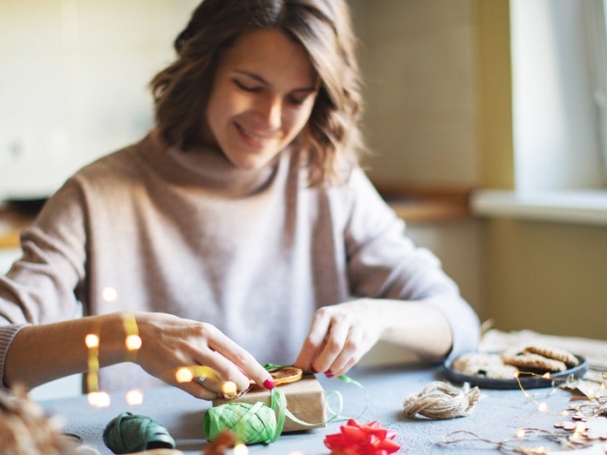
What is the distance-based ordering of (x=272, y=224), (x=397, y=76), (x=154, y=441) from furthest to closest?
(x=397, y=76) > (x=272, y=224) > (x=154, y=441)

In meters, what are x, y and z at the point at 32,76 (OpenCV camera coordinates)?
(-0.84, -0.47, 2.33)

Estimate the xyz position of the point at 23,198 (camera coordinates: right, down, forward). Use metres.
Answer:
(-0.81, -0.08, 2.18)

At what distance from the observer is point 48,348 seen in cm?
99

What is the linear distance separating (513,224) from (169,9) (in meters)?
1.30

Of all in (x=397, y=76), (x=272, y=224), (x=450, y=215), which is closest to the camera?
(x=272, y=224)

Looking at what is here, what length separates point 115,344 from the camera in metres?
0.95

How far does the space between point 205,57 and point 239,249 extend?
35 cm

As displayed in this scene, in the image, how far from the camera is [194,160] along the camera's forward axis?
135 centimetres

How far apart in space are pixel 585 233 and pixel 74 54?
1.61m

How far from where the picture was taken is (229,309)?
4.38 feet

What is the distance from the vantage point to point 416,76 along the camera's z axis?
2.37 m

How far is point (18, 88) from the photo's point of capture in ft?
7.62

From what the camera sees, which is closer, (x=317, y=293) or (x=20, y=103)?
(x=317, y=293)

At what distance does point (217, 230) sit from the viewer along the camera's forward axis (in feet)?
4.48

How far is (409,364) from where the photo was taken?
1.21 m

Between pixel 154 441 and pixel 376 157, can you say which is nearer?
pixel 154 441

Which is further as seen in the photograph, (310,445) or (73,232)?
(73,232)

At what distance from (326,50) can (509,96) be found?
0.85 m

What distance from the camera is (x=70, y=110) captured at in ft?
7.77

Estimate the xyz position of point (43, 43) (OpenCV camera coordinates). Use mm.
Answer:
(-805, -570, 2337)

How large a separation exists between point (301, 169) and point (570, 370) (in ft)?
2.14

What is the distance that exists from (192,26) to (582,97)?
109 cm
